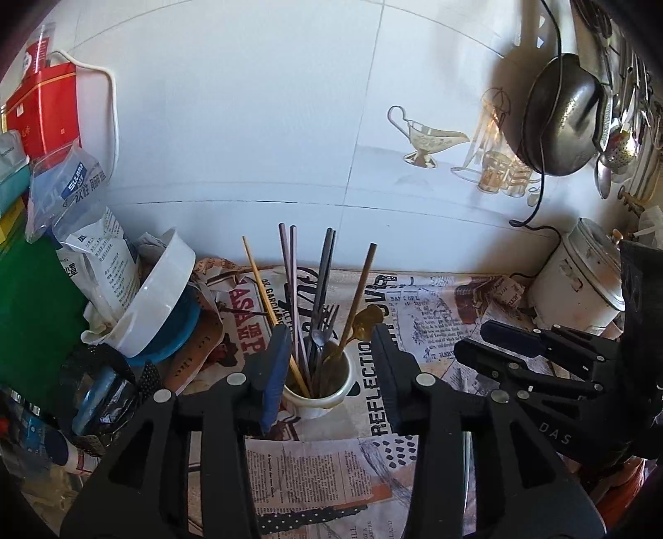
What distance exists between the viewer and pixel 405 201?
372 millimetres

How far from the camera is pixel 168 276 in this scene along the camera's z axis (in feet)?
0.782

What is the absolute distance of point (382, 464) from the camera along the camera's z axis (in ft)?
0.847

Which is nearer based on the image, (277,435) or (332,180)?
(277,435)

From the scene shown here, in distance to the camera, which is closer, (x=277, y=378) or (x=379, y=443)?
(x=277, y=378)

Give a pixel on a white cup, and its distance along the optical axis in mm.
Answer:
(317, 392), 281 mm

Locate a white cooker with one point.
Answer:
(580,286)

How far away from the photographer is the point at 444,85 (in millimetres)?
246

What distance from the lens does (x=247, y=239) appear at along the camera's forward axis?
38.7 centimetres

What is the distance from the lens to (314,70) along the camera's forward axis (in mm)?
230

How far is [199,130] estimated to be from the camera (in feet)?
0.849

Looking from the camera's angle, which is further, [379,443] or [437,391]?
[379,443]

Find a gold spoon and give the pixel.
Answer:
[367,321]

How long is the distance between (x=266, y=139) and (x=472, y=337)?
48.8cm

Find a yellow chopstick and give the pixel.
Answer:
(258, 279)

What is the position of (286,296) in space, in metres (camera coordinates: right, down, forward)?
(-0.080, 0.052, 0.444)

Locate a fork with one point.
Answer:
(328,321)

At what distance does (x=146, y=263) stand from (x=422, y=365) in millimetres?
454

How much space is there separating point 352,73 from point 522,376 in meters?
0.328

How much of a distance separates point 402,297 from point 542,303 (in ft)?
1.181

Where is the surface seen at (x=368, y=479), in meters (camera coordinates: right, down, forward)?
(0.047, 0.274, 0.241)

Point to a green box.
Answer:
(33, 319)

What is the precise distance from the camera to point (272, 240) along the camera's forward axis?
39.6 centimetres
